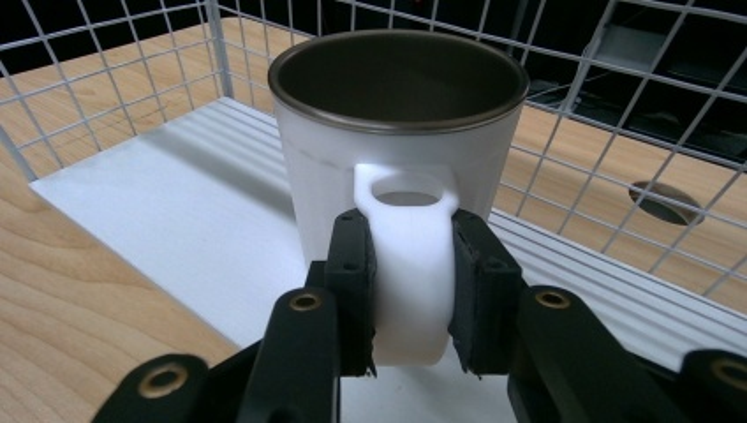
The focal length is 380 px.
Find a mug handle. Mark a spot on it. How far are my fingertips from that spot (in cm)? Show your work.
Where the fingertips would meet: at (403, 233), depth: about 11.2 cm
Mug handle: at (411, 304), depth: about 8.2 cm
Ahead = object depth - fingertip depth = 8.2 - 11.2 = -3.0 cm
Right of the fingertips: about -0.1 cm
Down from the fingertips: about 1.3 cm
Distance = sqrt(ahead^2 + right^2 + down^2) = sqrt((-3.0)^2 + (-0.1)^2 + 1.3^2) = 3.3 cm
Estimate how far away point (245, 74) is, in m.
0.379
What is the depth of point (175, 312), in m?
0.188
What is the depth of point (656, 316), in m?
0.186
